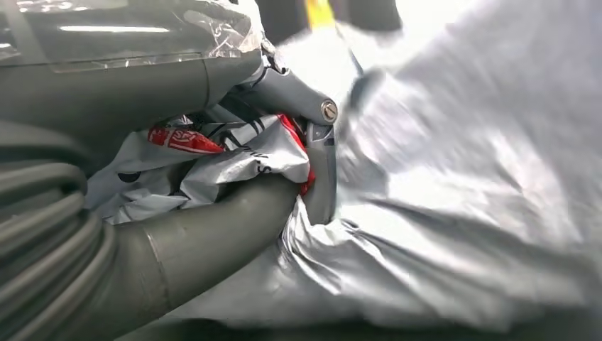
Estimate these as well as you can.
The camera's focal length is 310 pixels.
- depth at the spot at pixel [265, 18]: 12.3in
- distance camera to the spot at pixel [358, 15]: 11.1in
